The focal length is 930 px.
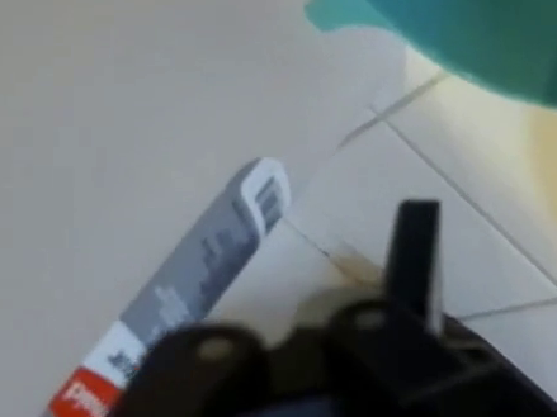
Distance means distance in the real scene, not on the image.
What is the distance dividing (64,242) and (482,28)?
4.79 inches

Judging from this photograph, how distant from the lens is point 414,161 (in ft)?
1.26

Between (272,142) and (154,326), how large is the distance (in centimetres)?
6.2

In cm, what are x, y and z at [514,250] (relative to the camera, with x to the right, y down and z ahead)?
(9.9, 1.9, 38.8)

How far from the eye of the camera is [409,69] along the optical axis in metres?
0.34

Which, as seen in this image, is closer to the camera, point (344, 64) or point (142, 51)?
point (142, 51)

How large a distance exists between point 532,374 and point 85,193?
0.29 m

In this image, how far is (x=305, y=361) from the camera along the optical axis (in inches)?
4.81

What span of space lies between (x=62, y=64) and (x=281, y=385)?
173 millimetres

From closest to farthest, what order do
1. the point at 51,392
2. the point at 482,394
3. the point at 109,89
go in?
the point at 482,394 → the point at 51,392 → the point at 109,89

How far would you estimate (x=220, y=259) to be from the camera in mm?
282

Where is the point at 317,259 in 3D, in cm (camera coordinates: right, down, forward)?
(2.2, 2.8, 52.0)

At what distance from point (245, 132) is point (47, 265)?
0.07 m

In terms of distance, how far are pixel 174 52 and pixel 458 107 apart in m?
0.11

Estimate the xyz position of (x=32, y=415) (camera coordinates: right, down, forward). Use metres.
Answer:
(-0.057, 0.049, 0.247)

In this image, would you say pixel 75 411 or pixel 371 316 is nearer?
pixel 371 316

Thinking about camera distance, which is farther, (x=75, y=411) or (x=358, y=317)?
(x=75, y=411)

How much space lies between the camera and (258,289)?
1.657ft

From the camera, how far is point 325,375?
11.8 cm

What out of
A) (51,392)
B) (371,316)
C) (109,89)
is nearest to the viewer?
(371,316)

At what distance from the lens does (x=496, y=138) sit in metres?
0.34

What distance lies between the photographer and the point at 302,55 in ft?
0.97

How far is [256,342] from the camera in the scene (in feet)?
0.39
